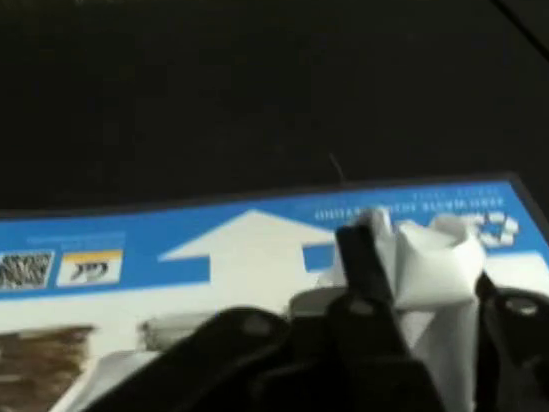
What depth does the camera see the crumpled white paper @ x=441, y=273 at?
5.9 in
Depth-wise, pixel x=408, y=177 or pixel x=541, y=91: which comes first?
pixel x=408, y=177
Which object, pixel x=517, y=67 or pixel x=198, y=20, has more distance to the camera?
pixel x=198, y=20
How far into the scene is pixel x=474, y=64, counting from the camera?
20.7 in
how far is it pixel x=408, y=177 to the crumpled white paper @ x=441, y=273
10.4 in
